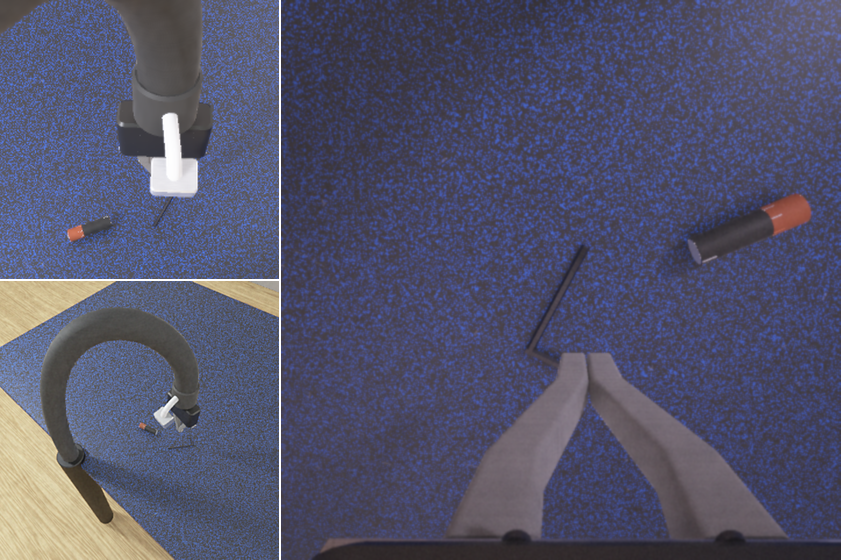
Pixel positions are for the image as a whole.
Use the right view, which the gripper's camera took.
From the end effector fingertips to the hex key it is 90 mm.
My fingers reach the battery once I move 99 mm right, 47 mm up and 74 mm forward.
